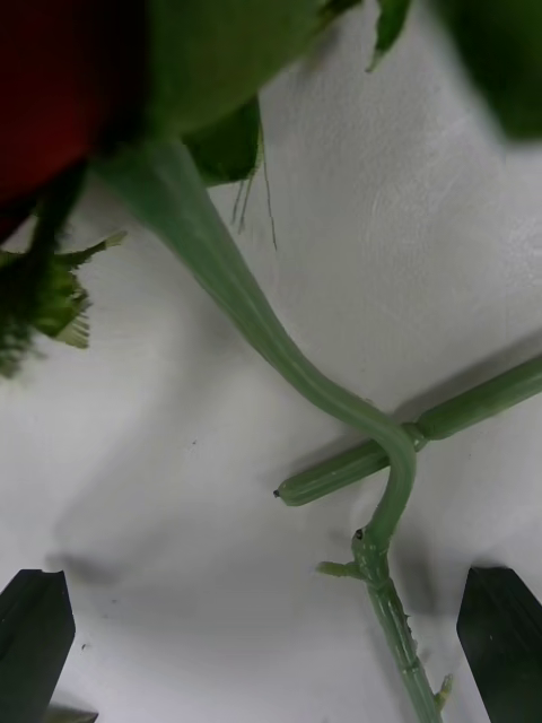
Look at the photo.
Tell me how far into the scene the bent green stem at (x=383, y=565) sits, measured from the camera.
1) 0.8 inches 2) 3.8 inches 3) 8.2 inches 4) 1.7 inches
2) 3.8 inches
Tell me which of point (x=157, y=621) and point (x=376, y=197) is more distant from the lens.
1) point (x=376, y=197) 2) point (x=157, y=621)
2) point (x=157, y=621)
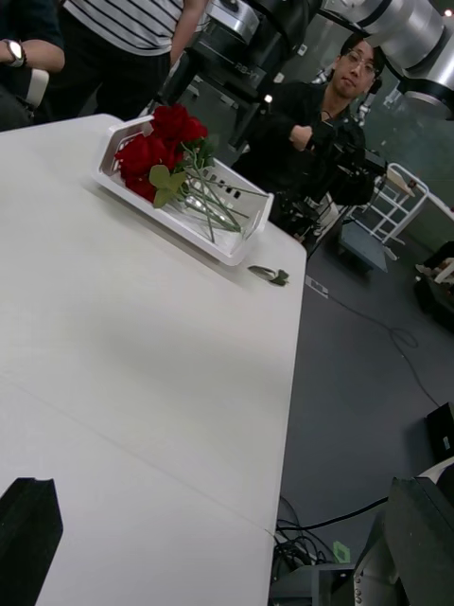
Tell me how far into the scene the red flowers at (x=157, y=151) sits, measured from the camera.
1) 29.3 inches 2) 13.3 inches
1) 29.3 inches
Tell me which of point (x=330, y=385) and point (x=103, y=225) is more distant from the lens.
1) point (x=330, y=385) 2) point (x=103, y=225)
1) point (x=330, y=385)
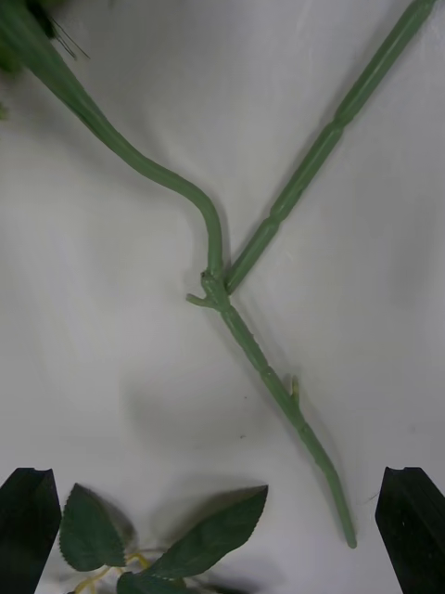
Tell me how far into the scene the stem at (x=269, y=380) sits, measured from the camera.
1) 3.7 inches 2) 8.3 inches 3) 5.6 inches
3) 5.6 inches
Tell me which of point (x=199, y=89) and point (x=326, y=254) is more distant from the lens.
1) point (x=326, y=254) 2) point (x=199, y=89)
1) point (x=326, y=254)
